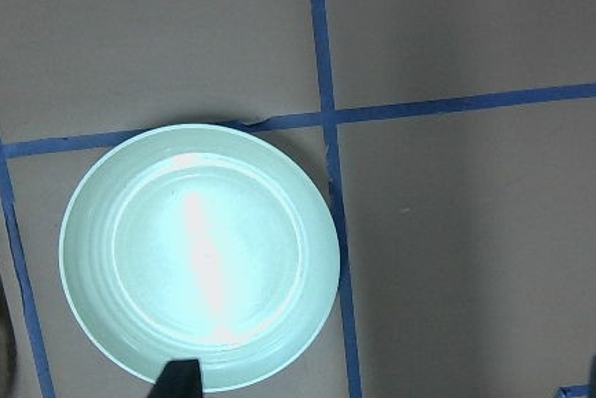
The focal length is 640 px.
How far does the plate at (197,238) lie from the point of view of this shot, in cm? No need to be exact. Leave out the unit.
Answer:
47
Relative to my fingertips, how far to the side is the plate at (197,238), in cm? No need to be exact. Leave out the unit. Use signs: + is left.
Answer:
13
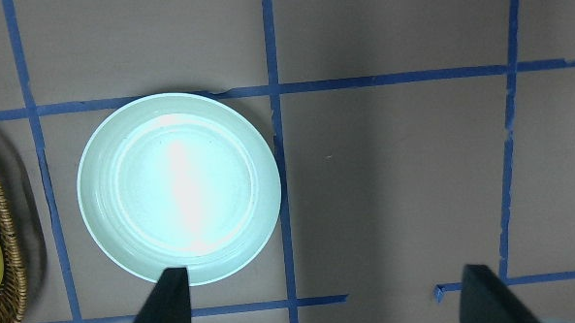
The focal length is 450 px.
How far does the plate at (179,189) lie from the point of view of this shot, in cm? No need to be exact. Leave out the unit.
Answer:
46
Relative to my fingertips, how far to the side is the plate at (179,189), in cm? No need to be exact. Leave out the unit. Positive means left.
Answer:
13
